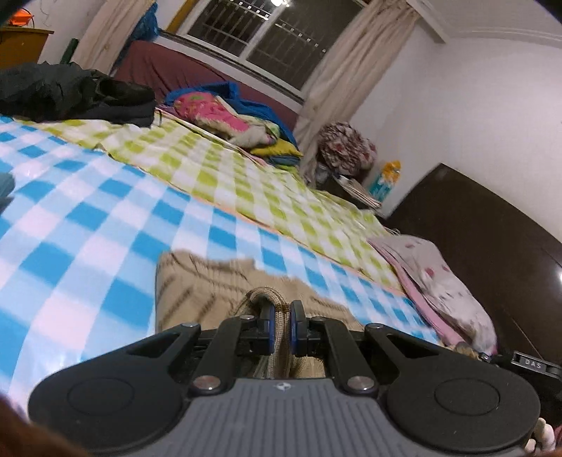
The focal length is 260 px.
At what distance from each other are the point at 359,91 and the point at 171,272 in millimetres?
2411

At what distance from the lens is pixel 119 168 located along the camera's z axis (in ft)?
1.44

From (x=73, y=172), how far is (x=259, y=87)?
1.96 metres

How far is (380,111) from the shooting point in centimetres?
217.1

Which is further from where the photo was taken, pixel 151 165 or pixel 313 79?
pixel 313 79

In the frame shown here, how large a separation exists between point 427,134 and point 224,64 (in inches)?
67.90

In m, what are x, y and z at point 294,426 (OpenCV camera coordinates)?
(0.002, 0.039, 0.046)

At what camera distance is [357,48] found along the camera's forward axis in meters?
1.74

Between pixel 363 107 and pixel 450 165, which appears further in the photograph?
pixel 363 107

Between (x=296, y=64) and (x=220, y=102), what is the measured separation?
0.97 m

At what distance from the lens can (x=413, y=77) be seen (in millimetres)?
1891

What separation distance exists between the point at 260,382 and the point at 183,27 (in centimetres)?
264.2

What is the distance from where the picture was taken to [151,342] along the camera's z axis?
77 mm

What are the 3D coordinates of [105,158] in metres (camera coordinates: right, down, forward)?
(-0.368, -0.176, 0.433)

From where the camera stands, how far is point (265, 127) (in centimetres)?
171.1

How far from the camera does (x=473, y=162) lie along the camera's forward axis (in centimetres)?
126.3

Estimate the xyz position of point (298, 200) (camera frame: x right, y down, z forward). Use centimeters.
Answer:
(5.9, -16.2, 99.4)

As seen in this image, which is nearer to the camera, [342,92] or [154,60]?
[154,60]

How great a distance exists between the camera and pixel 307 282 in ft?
1.73

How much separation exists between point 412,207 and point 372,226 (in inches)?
13.29

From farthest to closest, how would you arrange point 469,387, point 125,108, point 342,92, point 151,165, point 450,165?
1. point 342,92
2. point 450,165
3. point 125,108
4. point 151,165
5. point 469,387

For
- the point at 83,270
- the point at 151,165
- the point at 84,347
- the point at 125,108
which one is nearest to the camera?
the point at 84,347

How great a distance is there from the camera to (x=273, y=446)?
40 millimetres
